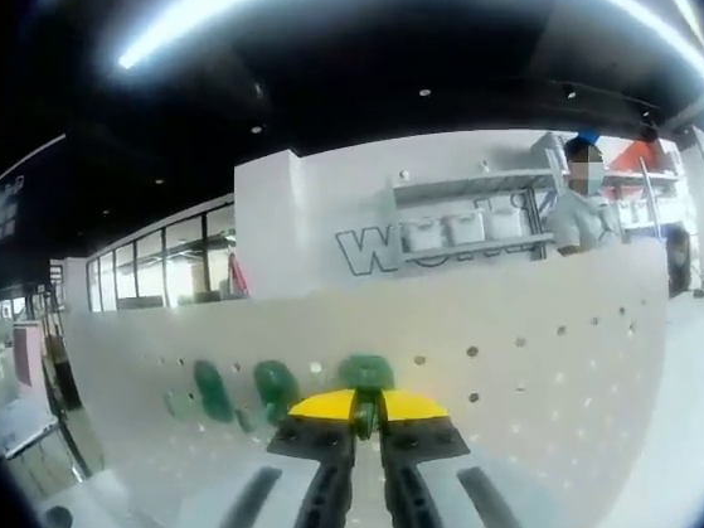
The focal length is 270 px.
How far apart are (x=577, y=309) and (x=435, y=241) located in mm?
1986

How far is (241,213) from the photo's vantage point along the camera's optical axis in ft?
9.05

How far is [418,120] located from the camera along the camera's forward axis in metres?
2.42

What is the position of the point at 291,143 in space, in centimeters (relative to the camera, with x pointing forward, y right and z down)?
(266.6, -67.4, -132.5)

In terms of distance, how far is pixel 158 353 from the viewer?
152 mm

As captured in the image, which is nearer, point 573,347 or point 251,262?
point 573,347

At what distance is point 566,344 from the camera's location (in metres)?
0.10

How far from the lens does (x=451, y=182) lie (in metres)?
2.03

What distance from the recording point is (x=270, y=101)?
1.98 meters

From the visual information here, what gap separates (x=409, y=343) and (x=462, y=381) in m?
0.03

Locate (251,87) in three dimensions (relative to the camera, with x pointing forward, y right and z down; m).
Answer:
(1.763, -0.863, -1.473)

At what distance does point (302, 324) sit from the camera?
13.1 cm

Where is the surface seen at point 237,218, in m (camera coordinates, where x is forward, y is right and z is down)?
(2.763, -1.285, -0.504)

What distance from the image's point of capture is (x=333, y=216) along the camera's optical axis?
109.27 inches

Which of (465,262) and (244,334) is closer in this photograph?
(244,334)

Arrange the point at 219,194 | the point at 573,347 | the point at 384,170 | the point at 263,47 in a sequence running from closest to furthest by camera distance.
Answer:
the point at 573,347, the point at 263,47, the point at 384,170, the point at 219,194

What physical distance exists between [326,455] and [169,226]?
5040 mm

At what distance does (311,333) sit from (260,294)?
2703 mm

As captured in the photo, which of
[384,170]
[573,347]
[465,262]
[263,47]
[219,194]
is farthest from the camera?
[219,194]

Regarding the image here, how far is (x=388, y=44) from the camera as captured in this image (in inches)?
57.81

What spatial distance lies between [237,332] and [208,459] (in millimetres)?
124

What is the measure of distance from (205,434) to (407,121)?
2893 mm

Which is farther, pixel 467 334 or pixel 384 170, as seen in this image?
pixel 384 170
